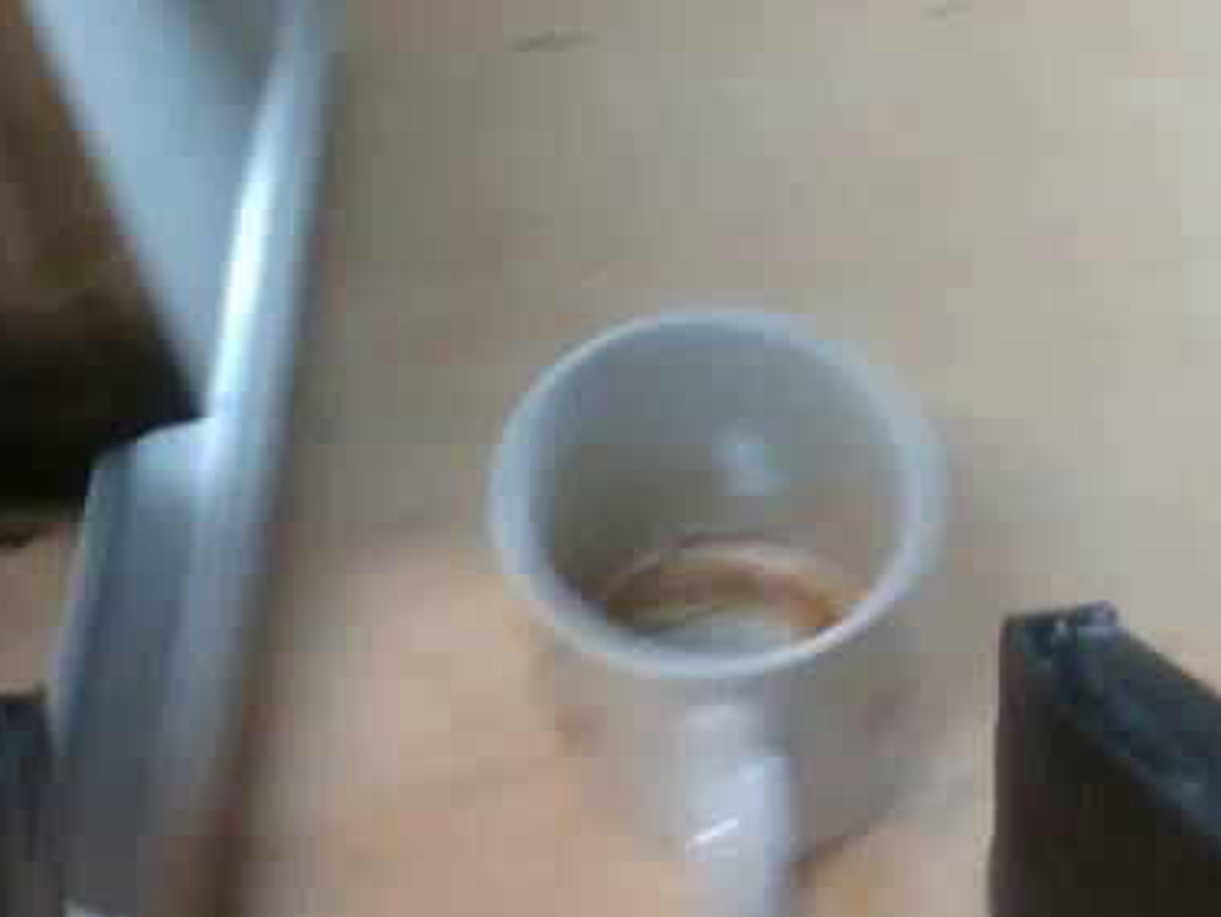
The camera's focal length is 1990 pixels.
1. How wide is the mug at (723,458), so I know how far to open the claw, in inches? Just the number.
3.1
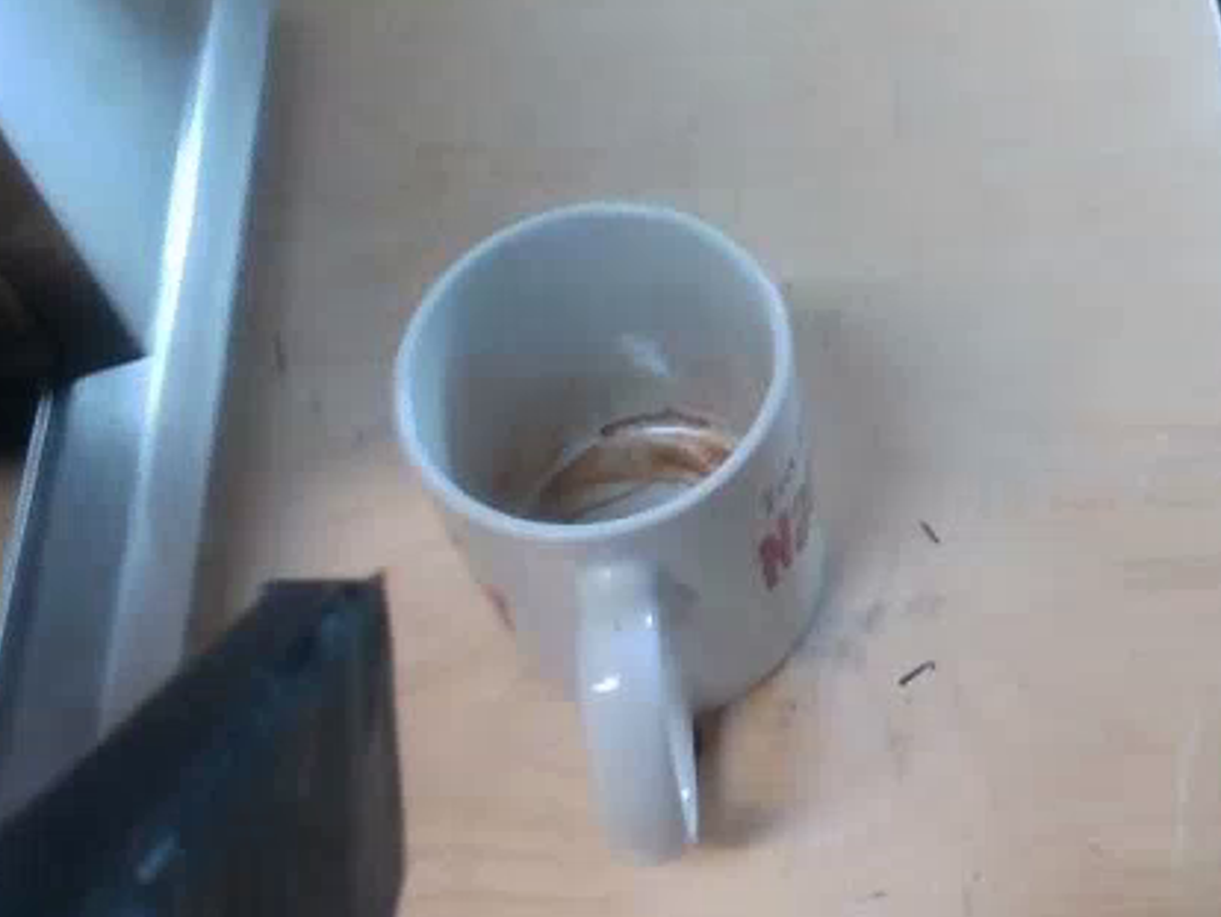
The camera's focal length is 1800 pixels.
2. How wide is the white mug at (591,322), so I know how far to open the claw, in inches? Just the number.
2.9
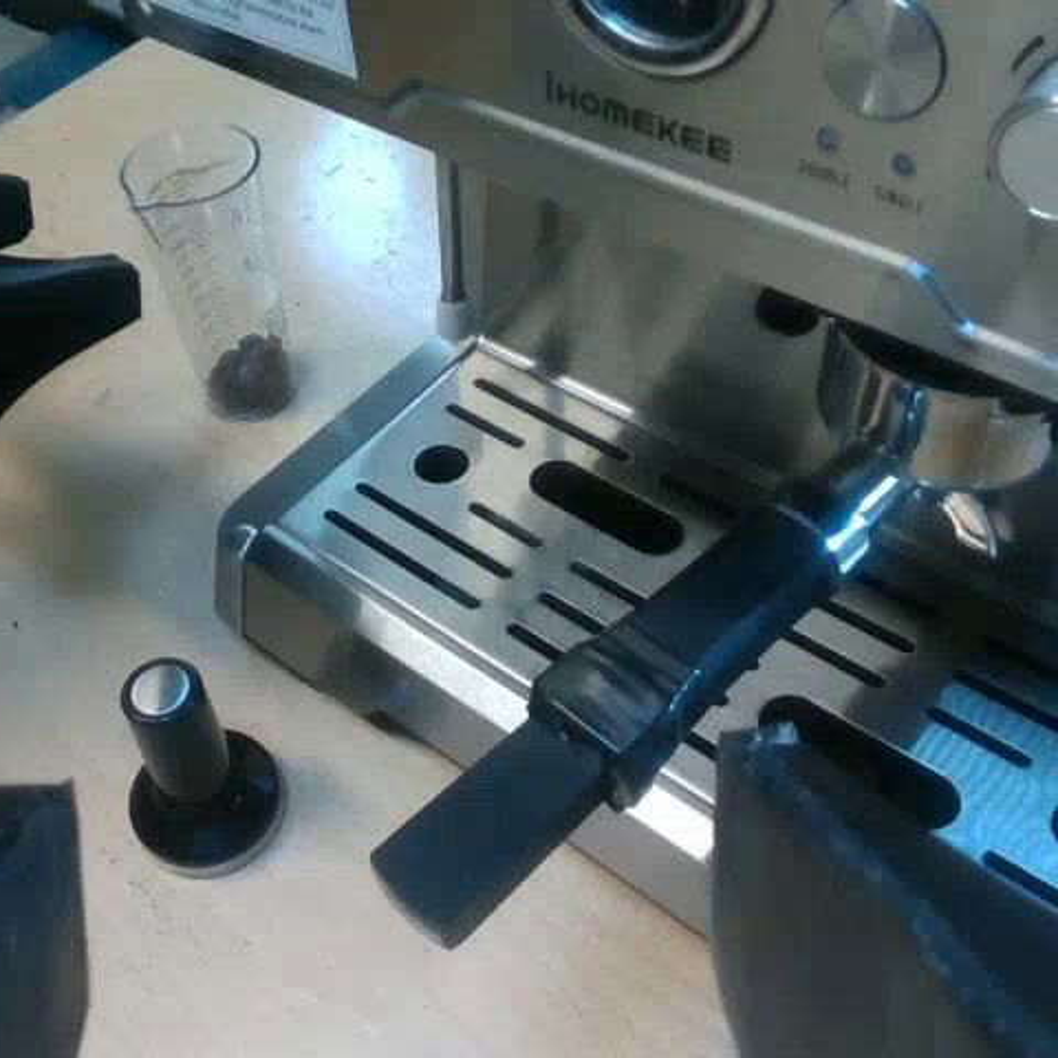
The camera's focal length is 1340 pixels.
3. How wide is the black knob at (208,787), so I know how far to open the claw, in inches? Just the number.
1.7
